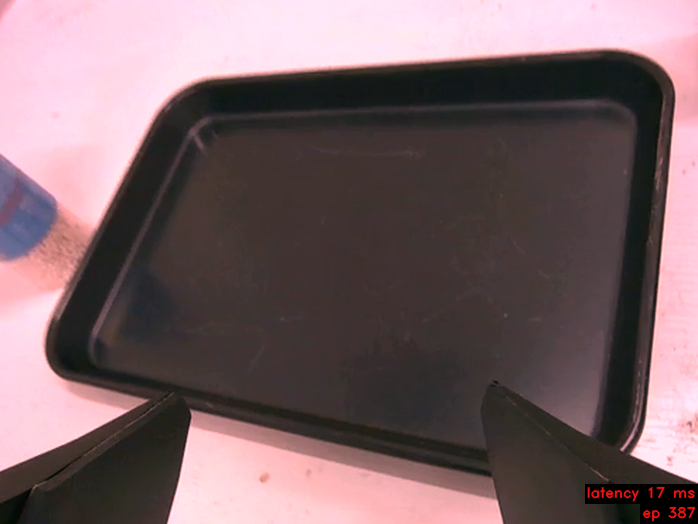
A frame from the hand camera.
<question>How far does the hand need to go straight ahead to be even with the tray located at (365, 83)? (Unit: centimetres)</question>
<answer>Estimated 27.6 centimeters.</answer>
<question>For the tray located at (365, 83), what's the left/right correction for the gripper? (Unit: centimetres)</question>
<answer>It comes to 1.5 centimeters to the right.</answer>
